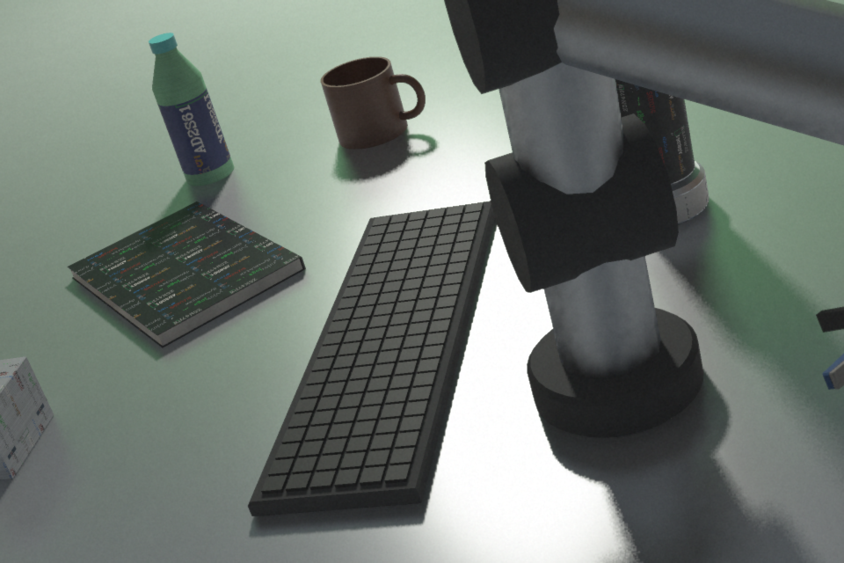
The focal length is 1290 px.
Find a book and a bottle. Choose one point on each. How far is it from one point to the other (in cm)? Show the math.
Book: pixel (185, 272), depth ≈ 129.6 cm
Bottle: pixel (188, 114), depth ≈ 147.8 cm
Offset in the image plane ≈ 18.4 cm
Depth offset = 147.8 - 129.6 = 18.2 cm
Total distance = sqrt(offset in the image plane^2 + depth offset^2) = sqrt(18.4^2 + 18.2^2) = 25.9 cm
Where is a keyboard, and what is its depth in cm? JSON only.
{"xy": [381, 368], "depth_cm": 104.6}
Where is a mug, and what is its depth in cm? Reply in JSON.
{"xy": [368, 102], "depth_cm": 146.8}
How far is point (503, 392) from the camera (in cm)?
100.4
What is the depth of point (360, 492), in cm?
91.7
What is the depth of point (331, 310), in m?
1.155
